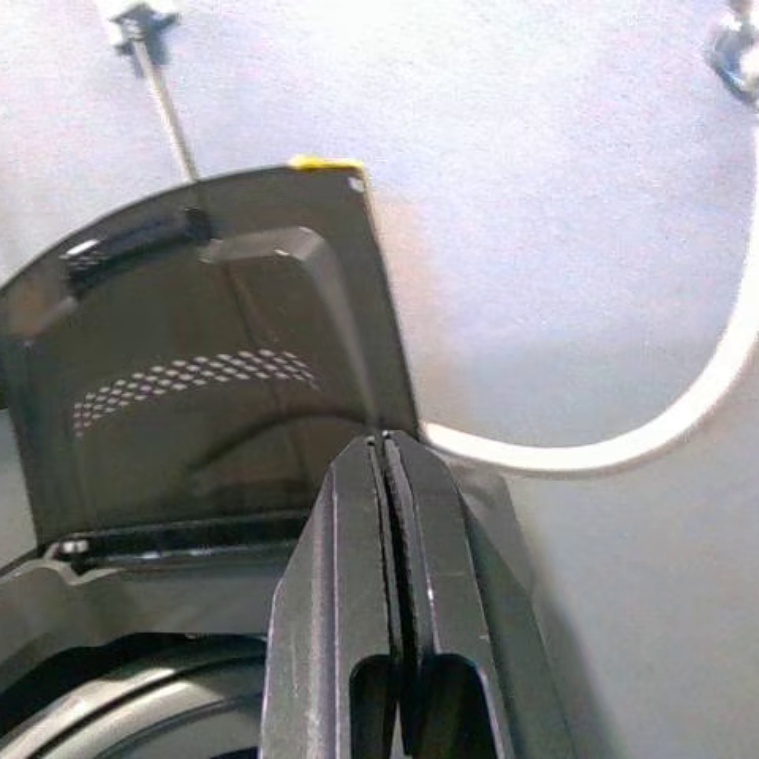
**How wide is the lid near [196, 348], so I know how far to open the claw?
1. 0.576 meters
2. 0.279 meters
3. 2.459 meters
4. 1.191 meters**
2.

**What's the camera's distance to the lid near [196, 348]?
1. 0.359 meters
2. 0.524 meters**
2.

